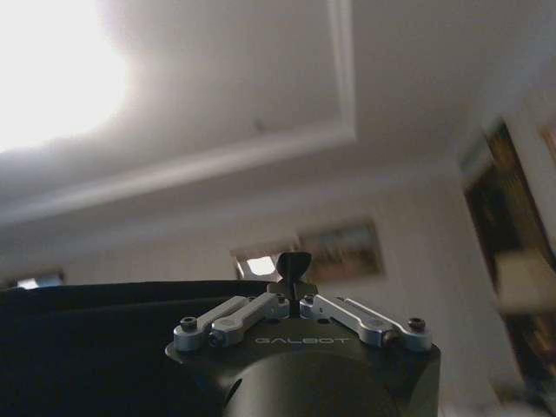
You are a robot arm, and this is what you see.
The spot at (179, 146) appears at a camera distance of 9 feet.
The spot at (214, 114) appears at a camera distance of 8 feet.
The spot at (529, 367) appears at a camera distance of 9 feet.
